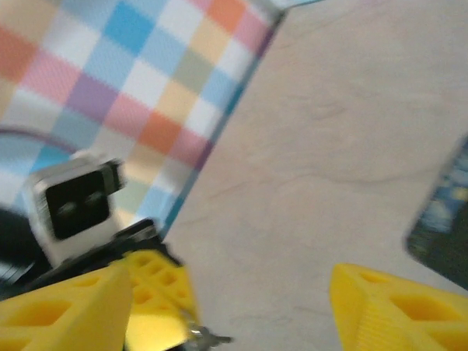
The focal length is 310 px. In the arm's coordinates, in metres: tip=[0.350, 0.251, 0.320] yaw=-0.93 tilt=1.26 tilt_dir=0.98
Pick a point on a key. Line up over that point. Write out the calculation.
Key: at (209, 338)
Where the gripper would land: right of the image
Gap right in the image: about -0.080 m
Gap up in the image: about -0.002 m
Image right, in the arm's axes = (cos(yaw), sin(yaw)) = (cos(-0.93), sin(-0.93)) = (0.598, -0.802)
Image up, in the arm's axes = (-sin(yaw), cos(yaw)) = (0.802, 0.598)
Move = gap right * image right + gap up * image up = -0.080 * (0.598, -0.802) + (-0.002) * (0.802, 0.598) = (-0.049, 0.063) m
New position = tip + move = (0.350, 0.251) + (-0.049, 0.063) = (0.301, 0.314) m
Distance to move = sqrt((-0.049)^2 + 0.063^2) = 0.080 m
Lined up before the move (within 0.02 m)? 0.080 >= 0.02, so no
